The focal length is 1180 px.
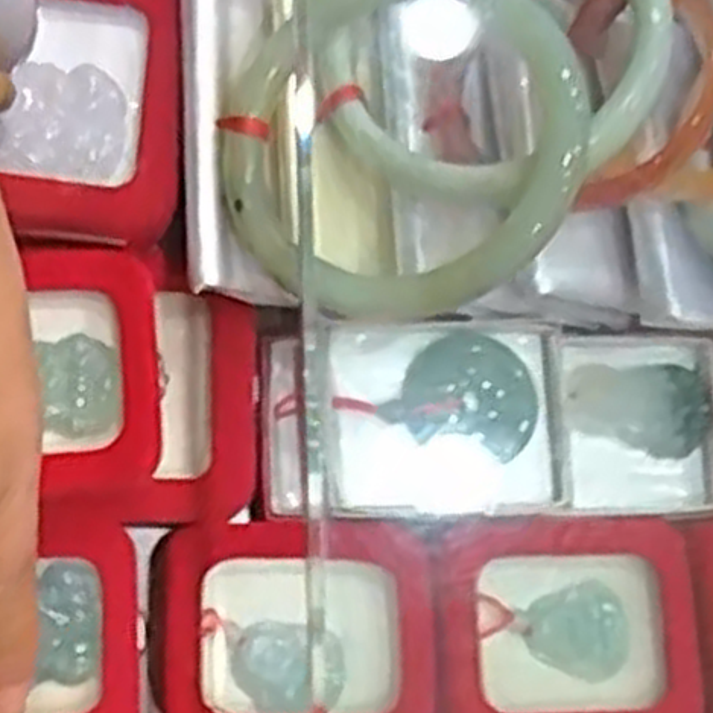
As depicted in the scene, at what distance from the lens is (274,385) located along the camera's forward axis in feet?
1.000

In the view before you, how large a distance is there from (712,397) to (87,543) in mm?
167

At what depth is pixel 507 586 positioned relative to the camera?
29.6cm

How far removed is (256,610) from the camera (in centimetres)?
28.6

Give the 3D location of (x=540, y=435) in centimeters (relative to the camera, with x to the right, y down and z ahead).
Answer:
(4.4, 1.9, 29.9)

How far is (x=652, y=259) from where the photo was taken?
0.953ft

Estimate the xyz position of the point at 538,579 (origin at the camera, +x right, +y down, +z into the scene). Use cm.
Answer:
(4.4, 5.4, 29.8)

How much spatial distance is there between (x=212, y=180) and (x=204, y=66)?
0.027 metres

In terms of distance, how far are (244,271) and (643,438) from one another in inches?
4.67

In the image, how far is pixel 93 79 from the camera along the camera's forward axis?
28.2cm

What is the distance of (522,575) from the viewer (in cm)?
29.7

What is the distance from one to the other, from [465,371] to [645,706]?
0.090 meters

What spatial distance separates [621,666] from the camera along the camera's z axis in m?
0.301

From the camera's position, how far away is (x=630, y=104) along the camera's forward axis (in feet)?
0.881

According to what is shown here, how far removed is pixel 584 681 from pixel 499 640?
0.023 meters

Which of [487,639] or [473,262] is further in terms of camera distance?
[487,639]

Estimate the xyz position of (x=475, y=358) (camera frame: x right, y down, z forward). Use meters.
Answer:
(0.029, 0.000, 0.297)

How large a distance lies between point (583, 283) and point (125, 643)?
0.447 ft

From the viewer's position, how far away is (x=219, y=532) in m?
0.281
